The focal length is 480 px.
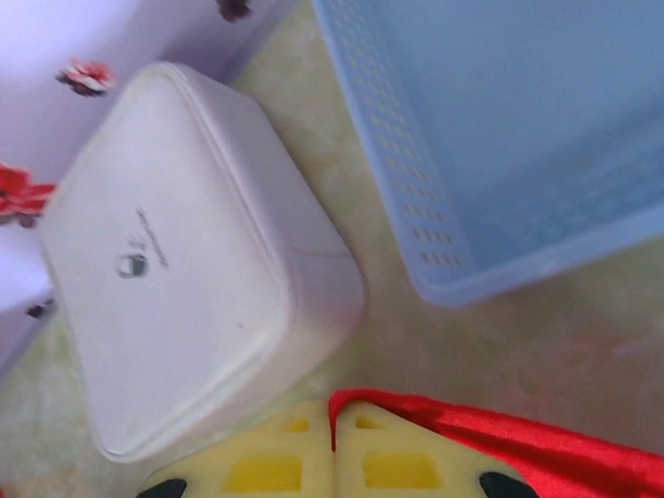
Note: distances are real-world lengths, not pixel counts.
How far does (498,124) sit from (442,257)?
0.102 metres

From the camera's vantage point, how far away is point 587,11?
0.278 m

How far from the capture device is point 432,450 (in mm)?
71

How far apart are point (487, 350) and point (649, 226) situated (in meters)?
0.136

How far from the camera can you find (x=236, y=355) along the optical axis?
11.60 inches

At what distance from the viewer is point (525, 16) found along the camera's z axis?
0.298 metres

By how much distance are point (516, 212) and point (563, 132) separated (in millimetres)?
54

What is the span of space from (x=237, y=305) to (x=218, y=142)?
0.113 m

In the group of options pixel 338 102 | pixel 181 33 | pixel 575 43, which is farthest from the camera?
pixel 181 33

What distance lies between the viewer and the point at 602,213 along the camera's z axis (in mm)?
270

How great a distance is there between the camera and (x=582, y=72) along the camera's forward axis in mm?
279

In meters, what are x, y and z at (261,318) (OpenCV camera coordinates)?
(-0.043, 0.042, 0.286)

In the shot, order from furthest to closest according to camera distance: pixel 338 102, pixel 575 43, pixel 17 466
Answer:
pixel 17 466, pixel 338 102, pixel 575 43

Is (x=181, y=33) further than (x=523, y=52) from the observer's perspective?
Yes

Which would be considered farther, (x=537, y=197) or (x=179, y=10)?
(x=179, y=10)

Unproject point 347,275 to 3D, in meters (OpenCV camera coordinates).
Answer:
(0.011, 0.019, 0.337)

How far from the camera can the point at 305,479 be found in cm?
6.5

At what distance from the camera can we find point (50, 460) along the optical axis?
1.870 feet

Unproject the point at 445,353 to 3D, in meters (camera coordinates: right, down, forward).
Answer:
(0.075, 0.068, 0.317)

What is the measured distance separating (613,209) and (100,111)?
1.413ft

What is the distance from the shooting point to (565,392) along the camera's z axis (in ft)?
0.908

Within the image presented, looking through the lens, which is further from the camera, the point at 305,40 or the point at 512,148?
the point at 305,40

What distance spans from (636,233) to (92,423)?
1.274ft
